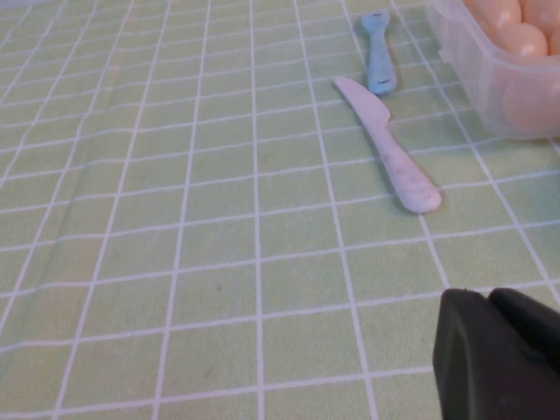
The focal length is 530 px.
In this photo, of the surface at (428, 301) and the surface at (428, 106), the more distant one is the surface at (428, 106).
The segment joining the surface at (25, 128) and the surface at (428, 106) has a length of 347 mm.
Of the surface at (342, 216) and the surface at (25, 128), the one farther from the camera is the surface at (25, 128).
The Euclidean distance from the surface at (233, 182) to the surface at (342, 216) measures 87 mm.
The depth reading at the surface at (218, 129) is 426 mm.
